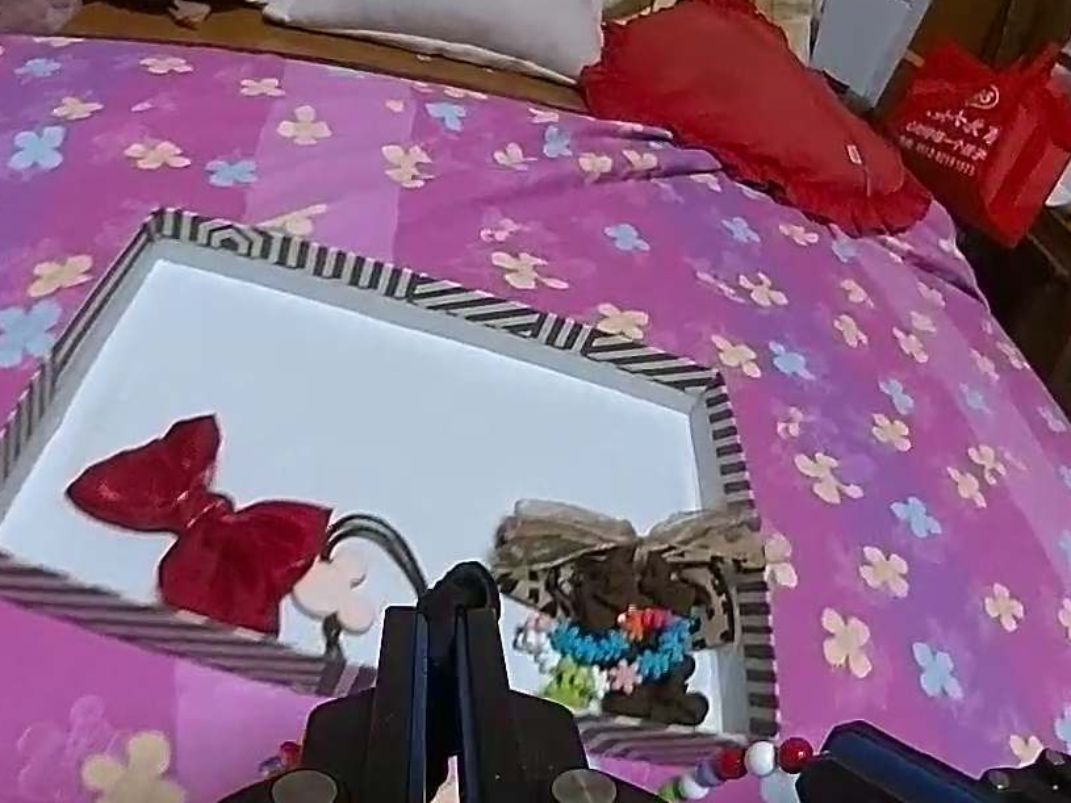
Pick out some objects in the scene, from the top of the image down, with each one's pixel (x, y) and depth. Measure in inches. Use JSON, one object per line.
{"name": "red bow hair clip", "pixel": [227, 563], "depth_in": 11.5}
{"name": "brown scrunchie", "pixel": [598, 588], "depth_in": 13.1}
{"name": "blue beaded bracelet", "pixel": [572, 642], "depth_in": 12.6}
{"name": "blue beaded bracelet", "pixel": [672, 644], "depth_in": 12.3}
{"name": "brown scrunchie", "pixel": [665, 701], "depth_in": 12.2}

